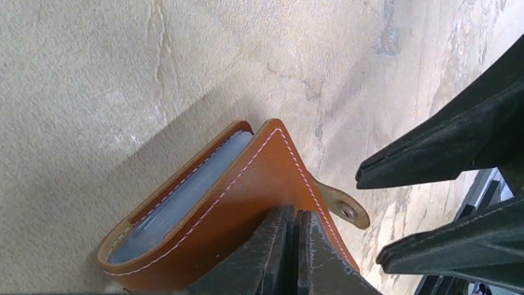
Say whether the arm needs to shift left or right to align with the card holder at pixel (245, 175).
left
